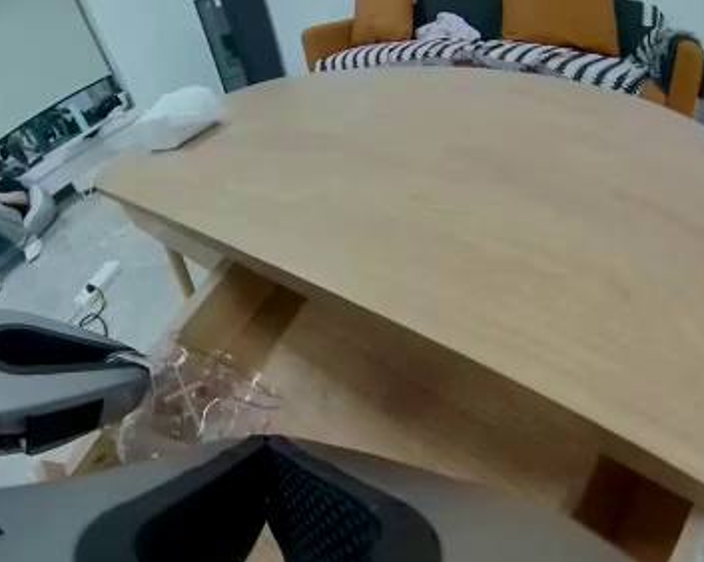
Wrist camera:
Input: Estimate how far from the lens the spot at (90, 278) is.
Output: approximately 94.1 cm
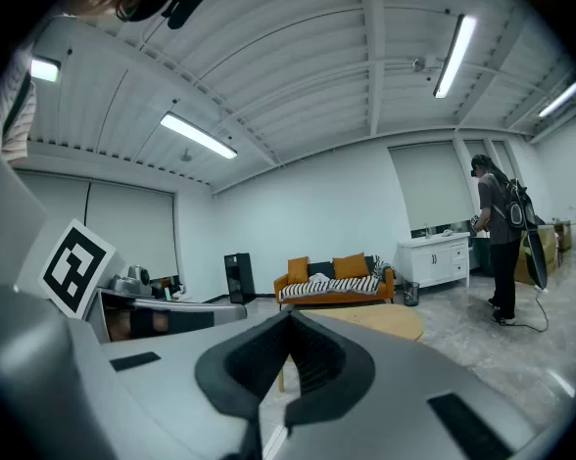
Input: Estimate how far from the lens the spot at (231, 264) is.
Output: approximately 281.4 cm
